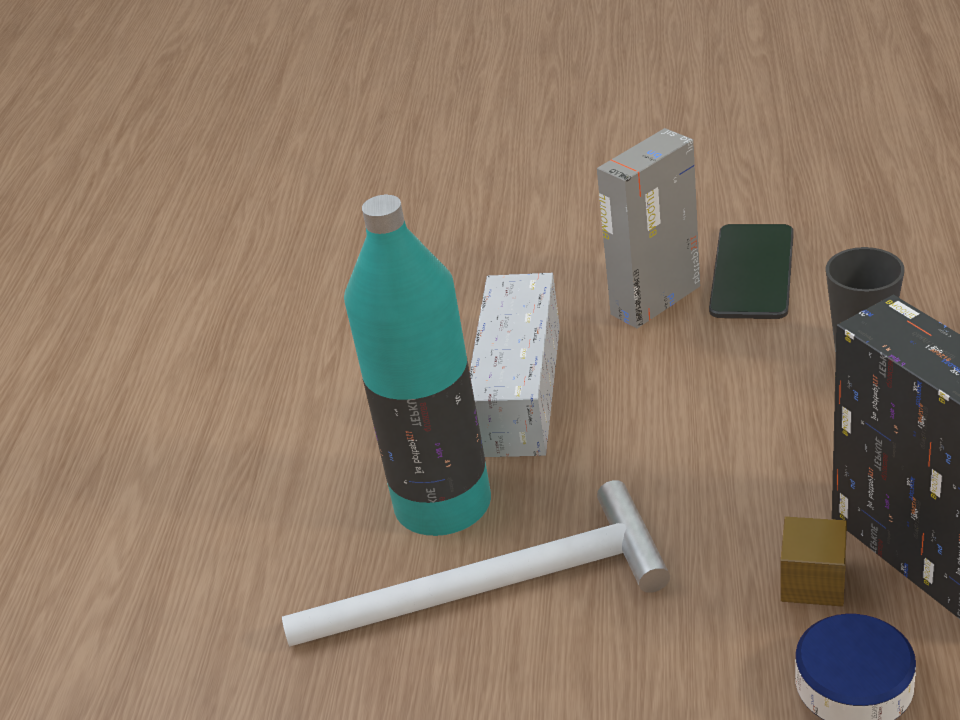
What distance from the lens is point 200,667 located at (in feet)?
3.797

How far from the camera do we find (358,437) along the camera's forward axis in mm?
1357

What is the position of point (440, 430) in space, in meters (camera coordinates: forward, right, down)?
(1.169, -0.032, 0.058)

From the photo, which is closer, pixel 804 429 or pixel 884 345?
pixel 884 345

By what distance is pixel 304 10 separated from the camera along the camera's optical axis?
215.7 cm

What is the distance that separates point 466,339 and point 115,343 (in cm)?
38.6

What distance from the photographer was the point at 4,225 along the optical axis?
1766 mm

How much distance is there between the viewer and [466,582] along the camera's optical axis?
1.163 meters

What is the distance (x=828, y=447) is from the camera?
1.261 meters

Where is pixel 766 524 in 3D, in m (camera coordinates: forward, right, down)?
(1.198, 0.240, 0.138)

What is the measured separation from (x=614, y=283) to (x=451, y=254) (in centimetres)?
23.4

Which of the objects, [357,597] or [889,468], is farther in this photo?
[357,597]

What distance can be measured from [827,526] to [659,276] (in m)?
0.379

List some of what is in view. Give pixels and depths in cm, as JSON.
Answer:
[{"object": "box", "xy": [650, 226], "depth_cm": 137.8}, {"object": "can", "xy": [855, 669], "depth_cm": 102.6}]

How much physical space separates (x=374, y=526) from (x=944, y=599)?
0.480m

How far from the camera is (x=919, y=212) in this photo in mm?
1525

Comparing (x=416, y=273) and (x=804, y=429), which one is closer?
(x=416, y=273)

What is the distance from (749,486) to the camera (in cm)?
123.6
